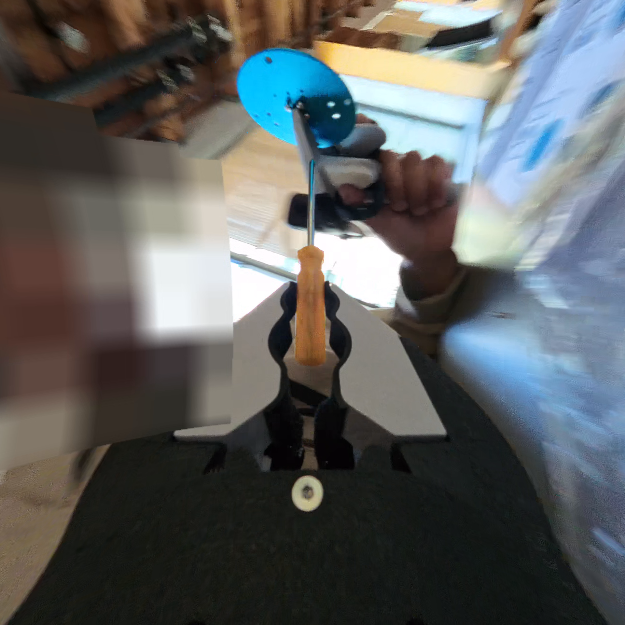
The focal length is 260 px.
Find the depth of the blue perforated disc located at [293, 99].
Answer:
17.0 cm
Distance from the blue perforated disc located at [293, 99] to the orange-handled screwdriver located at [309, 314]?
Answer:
14.2 cm
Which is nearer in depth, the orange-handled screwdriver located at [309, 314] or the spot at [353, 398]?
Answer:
the spot at [353, 398]
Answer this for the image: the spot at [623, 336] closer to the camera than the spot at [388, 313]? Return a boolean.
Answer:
true
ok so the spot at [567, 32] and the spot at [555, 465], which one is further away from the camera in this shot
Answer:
the spot at [567, 32]
